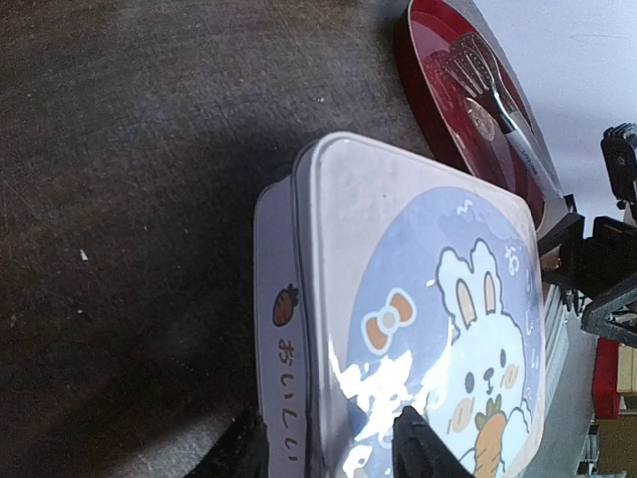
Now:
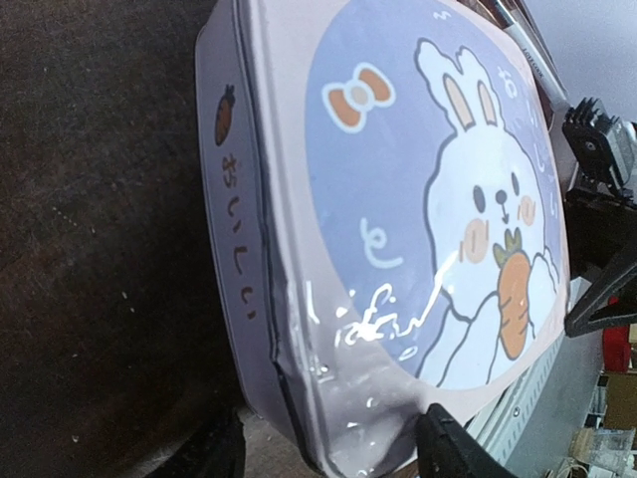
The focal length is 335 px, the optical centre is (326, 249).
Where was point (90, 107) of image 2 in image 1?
[192, 268]
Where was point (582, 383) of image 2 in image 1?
[573, 436]
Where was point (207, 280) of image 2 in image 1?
hidden
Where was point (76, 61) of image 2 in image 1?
[172, 221]
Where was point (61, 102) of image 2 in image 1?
[165, 263]
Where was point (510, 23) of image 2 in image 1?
[511, 129]
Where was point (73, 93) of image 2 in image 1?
[175, 254]
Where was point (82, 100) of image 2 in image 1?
[184, 261]
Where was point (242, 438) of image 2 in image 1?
on the gripper
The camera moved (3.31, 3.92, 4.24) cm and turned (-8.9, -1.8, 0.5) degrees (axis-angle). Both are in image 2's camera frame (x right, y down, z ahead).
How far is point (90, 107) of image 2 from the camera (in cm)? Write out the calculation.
In image 1: (192, 268)
Lens distortion: too large to triangulate
Estimated depth ≈ 9.3 cm
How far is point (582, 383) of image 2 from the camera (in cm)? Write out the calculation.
In image 1: (573, 436)
Lens distortion: too large to triangulate
Estimated depth ≈ 44.5 cm
